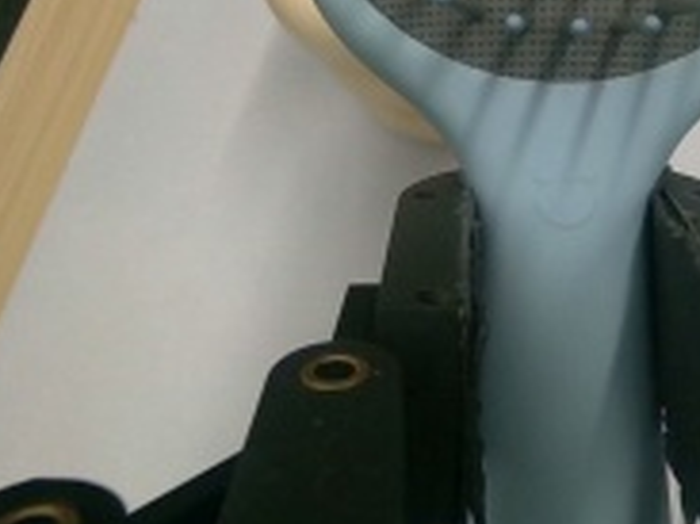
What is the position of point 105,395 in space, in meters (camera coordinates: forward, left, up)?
(0.379, 0.101, -0.056)

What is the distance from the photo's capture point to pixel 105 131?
416 millimetres

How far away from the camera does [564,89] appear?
91 millimetres

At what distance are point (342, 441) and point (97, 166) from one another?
37.1cm

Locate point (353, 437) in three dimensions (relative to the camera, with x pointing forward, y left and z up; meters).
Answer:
(0.066, -0.001, -0.013)

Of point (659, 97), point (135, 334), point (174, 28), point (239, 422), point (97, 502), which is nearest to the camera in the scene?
point (97, 502)

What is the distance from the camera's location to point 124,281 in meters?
0.389

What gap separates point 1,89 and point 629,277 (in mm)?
462

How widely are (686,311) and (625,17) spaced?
3.3cm

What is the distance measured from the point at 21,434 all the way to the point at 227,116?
16.3cm

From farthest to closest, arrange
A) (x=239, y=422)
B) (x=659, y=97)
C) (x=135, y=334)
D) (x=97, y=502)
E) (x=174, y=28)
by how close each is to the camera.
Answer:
(x=174, y=28) → (x=135, y=334) → (x=239, y=422) → (x=659, y=97) → (x=97, y=502)

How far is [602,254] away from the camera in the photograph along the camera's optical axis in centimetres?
9.1

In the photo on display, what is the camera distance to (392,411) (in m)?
0.069

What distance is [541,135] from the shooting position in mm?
92

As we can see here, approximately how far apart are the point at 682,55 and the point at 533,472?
0.049 metres

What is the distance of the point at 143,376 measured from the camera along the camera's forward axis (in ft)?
1.224

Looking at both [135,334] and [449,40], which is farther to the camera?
[135,334]

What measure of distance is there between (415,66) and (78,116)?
1.296 feet

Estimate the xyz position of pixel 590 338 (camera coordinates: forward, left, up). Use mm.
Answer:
(91, -27, -9)

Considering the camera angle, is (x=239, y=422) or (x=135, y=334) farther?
(x=135, y=334)

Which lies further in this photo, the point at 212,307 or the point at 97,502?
the point at 212,307

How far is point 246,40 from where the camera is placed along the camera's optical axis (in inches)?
15.55

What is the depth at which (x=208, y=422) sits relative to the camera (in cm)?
35.5
